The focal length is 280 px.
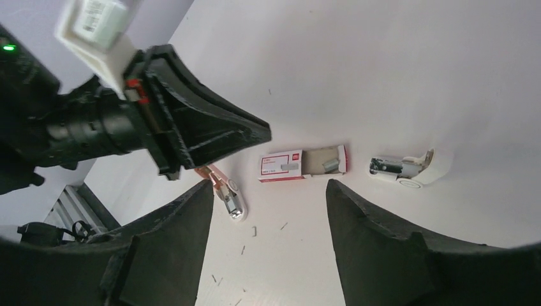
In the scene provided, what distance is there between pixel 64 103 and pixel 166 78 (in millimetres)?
89

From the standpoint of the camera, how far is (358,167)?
33.8 centimetres

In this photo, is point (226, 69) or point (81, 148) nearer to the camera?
point (81, 148)

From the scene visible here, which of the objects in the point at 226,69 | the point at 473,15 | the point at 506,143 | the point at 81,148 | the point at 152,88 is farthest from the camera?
the point at 226,69

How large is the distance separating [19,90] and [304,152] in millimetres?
298

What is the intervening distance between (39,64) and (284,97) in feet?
1.04

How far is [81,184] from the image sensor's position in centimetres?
76.5

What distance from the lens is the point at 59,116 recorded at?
21.3cm

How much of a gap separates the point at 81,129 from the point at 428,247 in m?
0.24

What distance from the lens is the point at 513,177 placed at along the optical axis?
0.835 ft

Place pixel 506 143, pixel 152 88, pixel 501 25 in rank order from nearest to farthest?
pixel 152 88 < pixel 506 143 < pixel 501 25

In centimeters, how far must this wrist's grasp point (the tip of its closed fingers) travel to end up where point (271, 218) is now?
23.6

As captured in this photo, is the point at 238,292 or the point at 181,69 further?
the point at 238,292

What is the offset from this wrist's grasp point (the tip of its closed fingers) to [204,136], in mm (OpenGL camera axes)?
(-60, 33, -97)

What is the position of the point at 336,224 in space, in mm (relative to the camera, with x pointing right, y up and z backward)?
(29, -33, -127)

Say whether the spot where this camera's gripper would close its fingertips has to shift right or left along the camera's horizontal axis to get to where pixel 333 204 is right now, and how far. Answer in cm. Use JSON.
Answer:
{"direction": "right", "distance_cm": 3.1}

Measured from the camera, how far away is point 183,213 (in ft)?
0.32

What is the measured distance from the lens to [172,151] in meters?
0.24

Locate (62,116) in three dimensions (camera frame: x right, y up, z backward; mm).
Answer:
(-165, 29, -213)

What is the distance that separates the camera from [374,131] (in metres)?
0.34

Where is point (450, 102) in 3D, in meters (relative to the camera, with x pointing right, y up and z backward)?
(0.202, 0.058, -0.310)

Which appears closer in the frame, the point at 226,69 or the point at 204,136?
the point at 204,136

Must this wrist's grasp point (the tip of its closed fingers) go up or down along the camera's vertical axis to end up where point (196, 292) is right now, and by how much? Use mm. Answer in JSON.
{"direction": "down", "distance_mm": 42}

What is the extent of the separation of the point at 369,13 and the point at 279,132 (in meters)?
0.23

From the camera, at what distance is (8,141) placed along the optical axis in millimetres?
206

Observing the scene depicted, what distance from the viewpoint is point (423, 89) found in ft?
1.09

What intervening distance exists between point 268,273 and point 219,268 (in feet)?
0.27
